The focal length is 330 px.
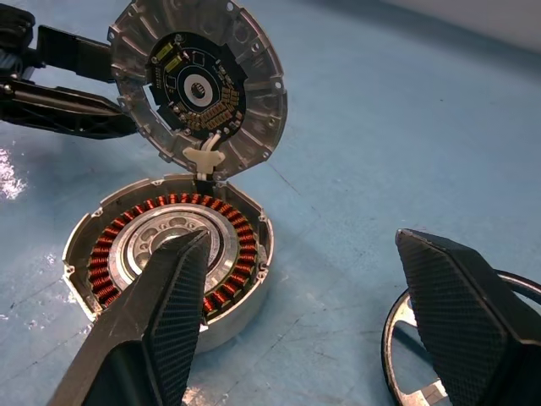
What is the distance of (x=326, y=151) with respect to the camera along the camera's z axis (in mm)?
266

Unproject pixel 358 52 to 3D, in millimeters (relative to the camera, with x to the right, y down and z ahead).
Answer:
(112, -183, 405)

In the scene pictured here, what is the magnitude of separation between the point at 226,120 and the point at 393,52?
1.074 ft

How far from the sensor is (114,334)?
0.061m

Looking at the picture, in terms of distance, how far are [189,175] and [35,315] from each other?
0.341 feet

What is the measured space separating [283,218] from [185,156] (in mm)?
73

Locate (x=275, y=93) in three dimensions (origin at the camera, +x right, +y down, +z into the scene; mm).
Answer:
(4, -47, 145)

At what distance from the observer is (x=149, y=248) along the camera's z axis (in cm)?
16.0

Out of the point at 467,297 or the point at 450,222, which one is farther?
the point at 450,222

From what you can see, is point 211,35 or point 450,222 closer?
point 211,35

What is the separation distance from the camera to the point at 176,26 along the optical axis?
145mm

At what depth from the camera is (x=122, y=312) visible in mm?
66

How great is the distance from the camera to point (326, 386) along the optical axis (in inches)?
5.78

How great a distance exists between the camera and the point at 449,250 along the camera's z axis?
0.263ft

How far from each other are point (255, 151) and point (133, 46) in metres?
0.076

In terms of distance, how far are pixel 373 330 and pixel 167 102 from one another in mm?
157

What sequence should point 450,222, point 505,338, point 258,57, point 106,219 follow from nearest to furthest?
point 505,338 → point 258,57 → point 106,219 → point 450,222

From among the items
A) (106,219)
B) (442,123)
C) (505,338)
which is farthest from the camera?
(442,123)

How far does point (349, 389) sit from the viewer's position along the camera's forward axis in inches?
5.76

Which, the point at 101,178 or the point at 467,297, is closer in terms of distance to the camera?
the point at 467,297

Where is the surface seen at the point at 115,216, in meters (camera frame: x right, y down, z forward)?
(-0.080, 0.007, 0.175)

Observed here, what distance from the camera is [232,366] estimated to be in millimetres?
151

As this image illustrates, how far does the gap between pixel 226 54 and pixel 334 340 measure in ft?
0.467
